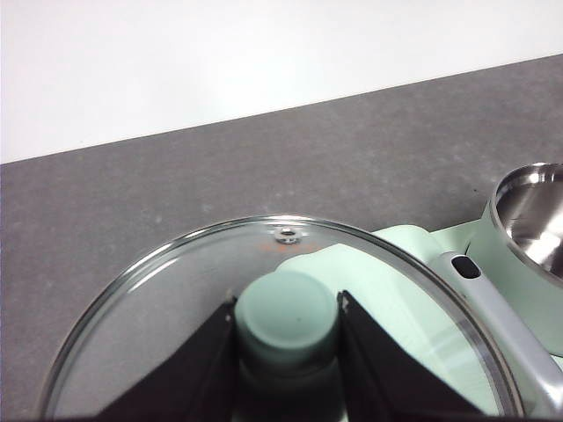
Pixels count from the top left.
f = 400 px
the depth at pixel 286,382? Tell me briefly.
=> The camera is 4.1 inches from pixel 286,382.
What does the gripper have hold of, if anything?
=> It appears to be holding a clear lid by its pale green knob.
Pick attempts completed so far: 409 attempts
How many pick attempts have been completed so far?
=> So far, 409 attempts have been completed.
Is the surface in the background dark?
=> Yes, the surface behind the objects is a dark grey-brown.
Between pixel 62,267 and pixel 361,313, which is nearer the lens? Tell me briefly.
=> Pixel 361,313 is closest.
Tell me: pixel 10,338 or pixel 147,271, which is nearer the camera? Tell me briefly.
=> pixel 147,271
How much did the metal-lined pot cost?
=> Can't tell from the photo.
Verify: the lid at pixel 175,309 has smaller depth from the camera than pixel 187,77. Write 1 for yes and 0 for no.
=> 1
